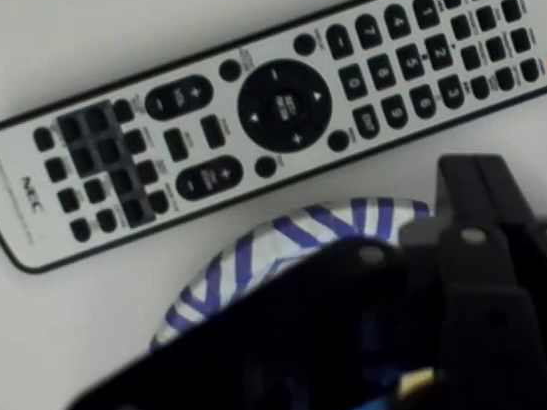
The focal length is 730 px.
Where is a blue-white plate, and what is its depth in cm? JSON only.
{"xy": [235, 272], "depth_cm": 22.6}
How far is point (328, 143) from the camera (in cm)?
24.0
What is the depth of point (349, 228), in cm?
22.8
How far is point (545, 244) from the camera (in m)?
0.125
